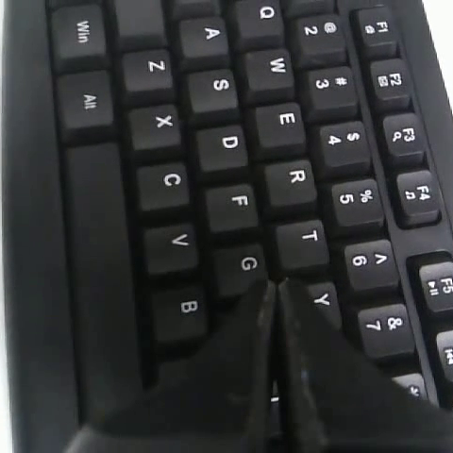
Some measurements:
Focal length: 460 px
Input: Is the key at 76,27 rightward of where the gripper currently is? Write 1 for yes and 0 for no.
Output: 0
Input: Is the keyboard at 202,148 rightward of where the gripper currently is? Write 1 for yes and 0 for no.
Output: 0
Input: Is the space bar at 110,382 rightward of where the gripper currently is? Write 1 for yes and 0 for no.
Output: 0
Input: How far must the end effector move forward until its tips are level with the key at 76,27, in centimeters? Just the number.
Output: 6.0
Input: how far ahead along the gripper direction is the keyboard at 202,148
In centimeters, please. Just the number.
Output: 3.9
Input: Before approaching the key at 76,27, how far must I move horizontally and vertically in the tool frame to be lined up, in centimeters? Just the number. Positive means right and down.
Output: [-6.3, -7.5]
